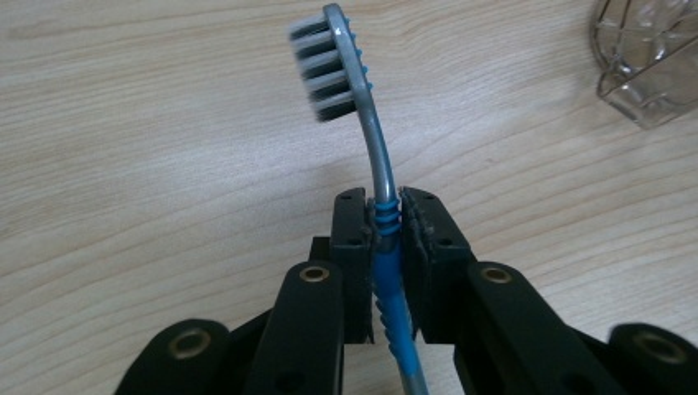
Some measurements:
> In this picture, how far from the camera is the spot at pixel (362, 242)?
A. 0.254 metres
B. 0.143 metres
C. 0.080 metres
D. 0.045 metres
C
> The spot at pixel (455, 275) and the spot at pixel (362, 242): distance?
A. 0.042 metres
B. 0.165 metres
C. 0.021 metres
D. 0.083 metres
C
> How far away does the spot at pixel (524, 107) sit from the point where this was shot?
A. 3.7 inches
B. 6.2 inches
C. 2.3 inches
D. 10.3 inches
B
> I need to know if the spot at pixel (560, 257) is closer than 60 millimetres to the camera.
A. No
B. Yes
A
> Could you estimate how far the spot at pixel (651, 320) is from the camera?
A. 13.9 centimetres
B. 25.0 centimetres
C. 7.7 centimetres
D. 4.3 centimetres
A
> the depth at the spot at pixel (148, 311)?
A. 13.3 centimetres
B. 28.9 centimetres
A
